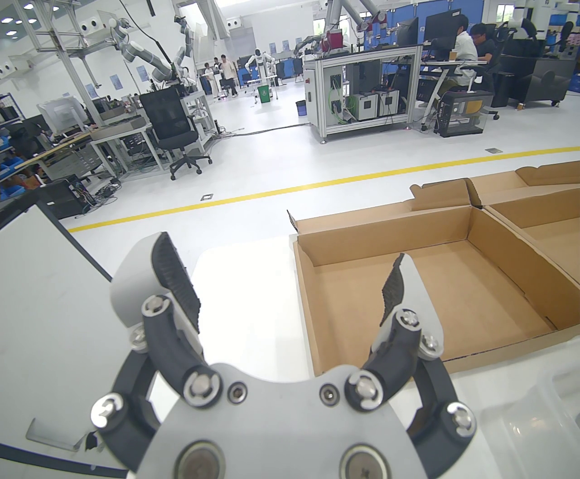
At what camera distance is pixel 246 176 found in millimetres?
2521

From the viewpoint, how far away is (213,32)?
4.674 m

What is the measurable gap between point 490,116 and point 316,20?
4102 millimetres

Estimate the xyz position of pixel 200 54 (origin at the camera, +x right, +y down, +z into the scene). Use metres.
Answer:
(-1.812, -4.083, 4.485)

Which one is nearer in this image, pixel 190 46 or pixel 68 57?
pixel 68 57

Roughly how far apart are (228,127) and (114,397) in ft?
16.337

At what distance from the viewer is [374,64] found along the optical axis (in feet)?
9.368

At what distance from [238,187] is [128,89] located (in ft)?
10.992

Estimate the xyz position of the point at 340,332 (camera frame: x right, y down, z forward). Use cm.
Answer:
(7.9, 12.5, 30.0)

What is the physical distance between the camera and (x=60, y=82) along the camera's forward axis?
3.091m

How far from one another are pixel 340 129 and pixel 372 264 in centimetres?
298.1

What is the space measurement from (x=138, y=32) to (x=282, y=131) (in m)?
2.623

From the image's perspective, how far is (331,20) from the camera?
254.9cm

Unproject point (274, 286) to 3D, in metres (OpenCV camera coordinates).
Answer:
(-0.016, 0.081, 0.401)

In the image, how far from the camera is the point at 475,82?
102.82 inches

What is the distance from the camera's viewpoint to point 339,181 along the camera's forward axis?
6.792ft

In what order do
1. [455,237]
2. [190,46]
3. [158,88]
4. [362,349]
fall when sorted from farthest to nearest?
[190,46], [158,88], [455,237], [362,349]

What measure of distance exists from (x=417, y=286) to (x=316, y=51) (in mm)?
3660

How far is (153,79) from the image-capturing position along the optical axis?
2923mm

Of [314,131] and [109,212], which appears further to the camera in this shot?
[314,131]

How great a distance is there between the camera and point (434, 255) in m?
0.373

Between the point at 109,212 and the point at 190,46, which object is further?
the point at 190,46

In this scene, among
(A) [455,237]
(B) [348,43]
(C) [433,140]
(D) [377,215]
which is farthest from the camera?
(B) [348,43]
